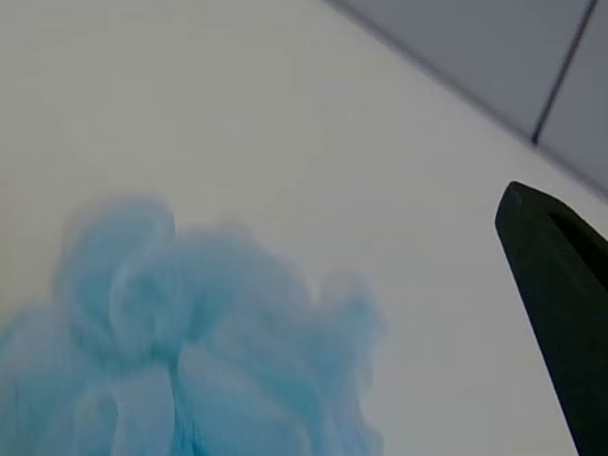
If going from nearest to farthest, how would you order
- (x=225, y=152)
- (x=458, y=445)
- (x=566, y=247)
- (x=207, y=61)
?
1. (x=566, y=247)
2. (x=458, y=445)
3. (x=225, y=152)
4. (x=207, y=61)

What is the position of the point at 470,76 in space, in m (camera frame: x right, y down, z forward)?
(0.095, -0.089, 0.421)

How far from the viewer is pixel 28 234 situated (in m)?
0.34

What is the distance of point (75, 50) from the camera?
1.466ft

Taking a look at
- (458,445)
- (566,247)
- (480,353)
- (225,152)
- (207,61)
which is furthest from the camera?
(207,61)

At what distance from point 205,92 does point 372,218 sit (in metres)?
0.14

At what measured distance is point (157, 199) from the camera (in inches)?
14.46

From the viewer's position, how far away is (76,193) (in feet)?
1.19

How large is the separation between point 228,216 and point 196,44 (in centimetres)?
15.4

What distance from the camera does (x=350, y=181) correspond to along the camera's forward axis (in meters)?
0.39

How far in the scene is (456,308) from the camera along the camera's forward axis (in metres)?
0.35

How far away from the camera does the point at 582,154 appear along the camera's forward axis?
1.302 ft

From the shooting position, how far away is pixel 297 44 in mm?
464

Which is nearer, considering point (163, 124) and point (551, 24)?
point (551, 24)

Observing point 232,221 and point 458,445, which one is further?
point 232,221

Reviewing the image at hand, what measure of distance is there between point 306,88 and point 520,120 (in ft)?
0.41

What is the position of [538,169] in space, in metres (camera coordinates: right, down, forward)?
(0.129, -0.033, 0.412)

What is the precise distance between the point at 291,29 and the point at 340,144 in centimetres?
11.5

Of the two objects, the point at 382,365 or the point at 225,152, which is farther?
the point at 225,152

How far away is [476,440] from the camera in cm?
30.9

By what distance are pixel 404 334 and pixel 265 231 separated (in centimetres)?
8.8

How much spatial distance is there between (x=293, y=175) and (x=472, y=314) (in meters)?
0.12

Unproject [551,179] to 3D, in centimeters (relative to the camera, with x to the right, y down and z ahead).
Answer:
(13.5, -2.7, 40.8)
